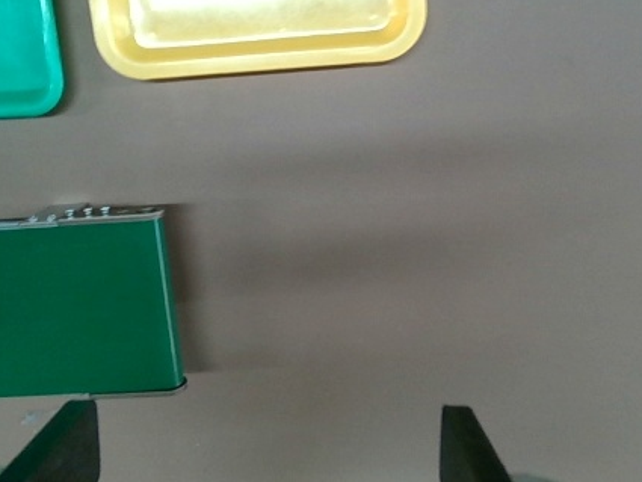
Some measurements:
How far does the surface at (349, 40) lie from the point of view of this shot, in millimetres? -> Roughly 473 millimetres.
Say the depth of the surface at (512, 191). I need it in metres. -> Around 0.520 metres.
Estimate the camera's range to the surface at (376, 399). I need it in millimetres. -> Somewhere near 581 millimetres.
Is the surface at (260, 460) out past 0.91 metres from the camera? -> no
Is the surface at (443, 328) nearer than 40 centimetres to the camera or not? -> no
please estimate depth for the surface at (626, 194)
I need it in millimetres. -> About 520 millimetres from the camera.
